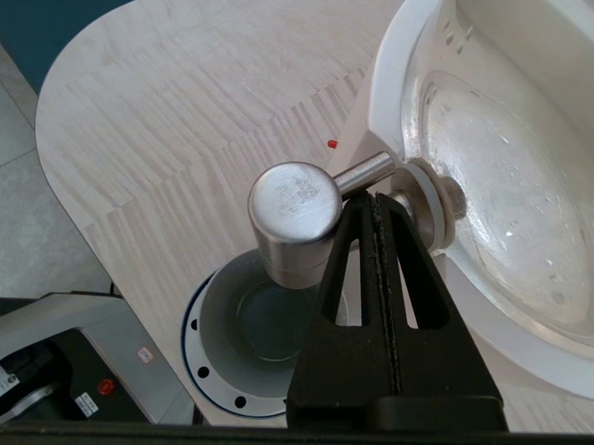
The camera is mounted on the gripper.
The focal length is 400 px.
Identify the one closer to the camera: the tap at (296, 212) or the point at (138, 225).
the tap at (296, 212)
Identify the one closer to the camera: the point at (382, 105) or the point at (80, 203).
the point at (382, 105)
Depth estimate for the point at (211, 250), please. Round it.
~36 cm
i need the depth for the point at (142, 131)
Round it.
~39 cm
